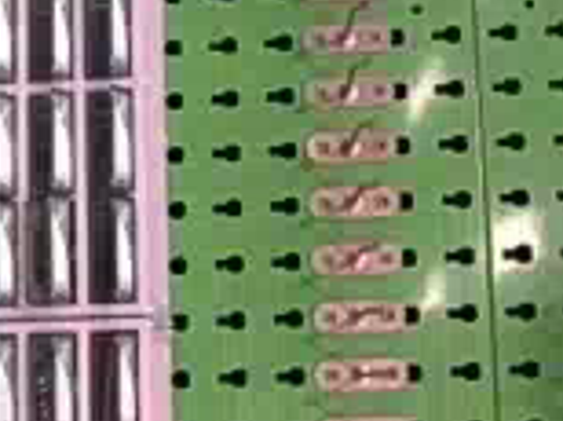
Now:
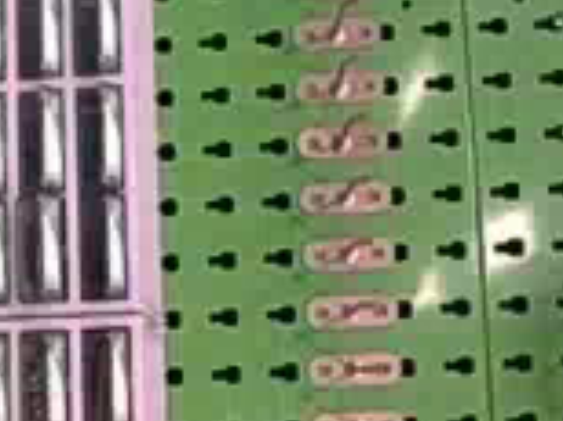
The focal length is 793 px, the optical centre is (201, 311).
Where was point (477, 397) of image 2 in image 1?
[483, 403]
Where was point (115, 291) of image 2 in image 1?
[123, 294]
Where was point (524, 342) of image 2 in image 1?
[531, 349]
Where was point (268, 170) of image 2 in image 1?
[277, 174]
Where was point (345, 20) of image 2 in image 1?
[355, 24]
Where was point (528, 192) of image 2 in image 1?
[537, 199]
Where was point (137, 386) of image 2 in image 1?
[144, 389]
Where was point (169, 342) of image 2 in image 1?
[177, 345]
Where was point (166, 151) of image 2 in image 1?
[175, 155]
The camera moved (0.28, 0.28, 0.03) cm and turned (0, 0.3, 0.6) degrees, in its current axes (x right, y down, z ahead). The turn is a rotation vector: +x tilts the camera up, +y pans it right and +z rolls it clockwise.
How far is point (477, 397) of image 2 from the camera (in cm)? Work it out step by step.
Match in image 1: (483, 403)
Lens distortion: small
Without the rotation = (483, 403) rotated by (0, -0.3, -0.6) degrees = (479, 400)
Disparity in y = 400 - 397 = 3 px, too small to triangulate
Estimated depth: about 67.0 cm
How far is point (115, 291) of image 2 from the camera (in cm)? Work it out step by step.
Match in image 1: (123, 294)
Lens distortion: small
Without the rotation = (123, 294) rotated by (0, -0.3, -0.6) degrees = (119, 295)
Disparity in x = 119 - 115 = 4 px, too small to triangulate
Estimated depth: about 53.9 cm
